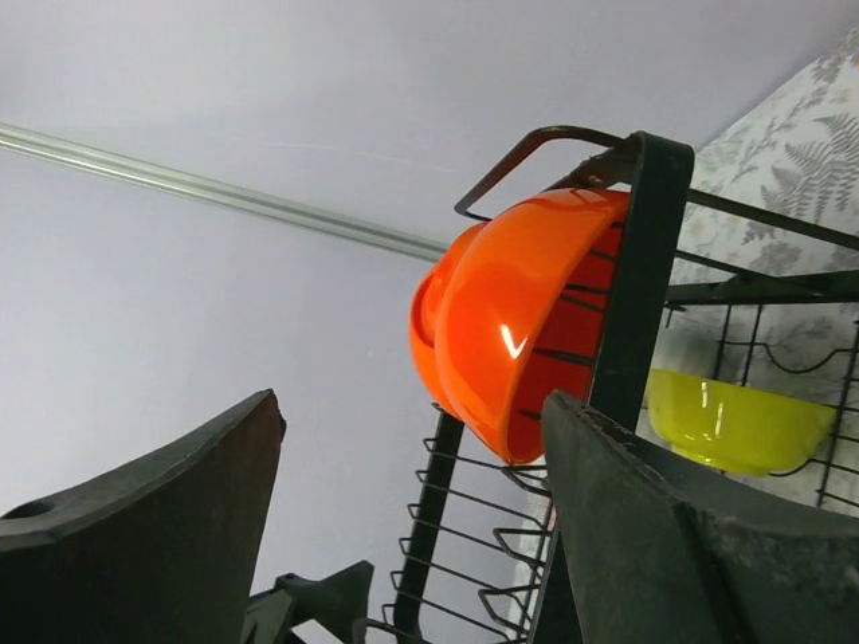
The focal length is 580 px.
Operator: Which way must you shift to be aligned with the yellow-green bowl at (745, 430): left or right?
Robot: Right.
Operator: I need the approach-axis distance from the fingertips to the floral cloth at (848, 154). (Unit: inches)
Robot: ~11.4 in.
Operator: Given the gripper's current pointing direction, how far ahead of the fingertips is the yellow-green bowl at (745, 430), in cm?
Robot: ~8.9 cm.
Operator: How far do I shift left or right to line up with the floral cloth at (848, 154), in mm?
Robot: Right 322 mm.
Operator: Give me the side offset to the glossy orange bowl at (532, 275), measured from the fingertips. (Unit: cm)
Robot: Right 3.8 cm.
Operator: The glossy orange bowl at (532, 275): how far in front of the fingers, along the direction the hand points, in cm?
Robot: ~4.8 cm.
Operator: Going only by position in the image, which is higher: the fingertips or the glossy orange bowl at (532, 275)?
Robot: The glossy orange bowl at (532, 275).
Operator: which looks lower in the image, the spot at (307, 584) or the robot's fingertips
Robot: The spot at (307, 584).
